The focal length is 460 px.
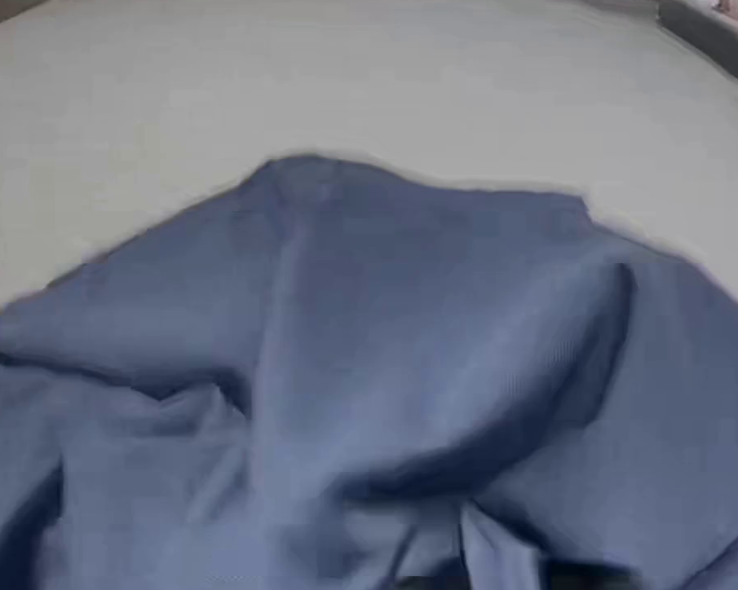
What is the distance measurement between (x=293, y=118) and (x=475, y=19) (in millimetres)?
344

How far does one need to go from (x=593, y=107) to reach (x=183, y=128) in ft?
1.040

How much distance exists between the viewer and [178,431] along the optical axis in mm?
143

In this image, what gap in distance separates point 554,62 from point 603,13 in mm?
428

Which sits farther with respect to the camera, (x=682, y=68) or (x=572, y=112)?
(x=682, y=68)

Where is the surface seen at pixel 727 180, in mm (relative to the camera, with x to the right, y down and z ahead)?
(279, -108, 292)

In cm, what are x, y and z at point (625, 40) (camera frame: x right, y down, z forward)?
(33.8, -39.8, 55.4)

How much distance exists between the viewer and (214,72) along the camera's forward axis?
14.30 inches

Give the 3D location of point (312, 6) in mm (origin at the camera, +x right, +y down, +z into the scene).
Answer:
(-93, -347, 511)

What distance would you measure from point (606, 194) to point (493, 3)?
1.623 feet

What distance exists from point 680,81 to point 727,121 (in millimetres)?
100

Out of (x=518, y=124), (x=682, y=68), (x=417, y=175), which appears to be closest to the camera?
(x=417, y=175)

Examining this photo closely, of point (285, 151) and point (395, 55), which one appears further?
point (395, 55)

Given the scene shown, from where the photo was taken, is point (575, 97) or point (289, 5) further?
point (289, 5)

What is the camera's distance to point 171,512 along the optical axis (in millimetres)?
127

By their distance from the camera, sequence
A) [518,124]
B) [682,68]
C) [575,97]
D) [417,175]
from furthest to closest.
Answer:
[682,68], [575,97], [518,124], [417,175]

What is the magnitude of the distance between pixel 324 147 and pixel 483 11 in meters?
0.422

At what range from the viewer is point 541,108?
1.081ft

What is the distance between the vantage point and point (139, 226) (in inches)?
9.06

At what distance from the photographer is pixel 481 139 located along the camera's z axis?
0.939 feet

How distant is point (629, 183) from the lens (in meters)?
0.266

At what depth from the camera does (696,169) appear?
294 millimetres

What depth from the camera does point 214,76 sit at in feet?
1.175
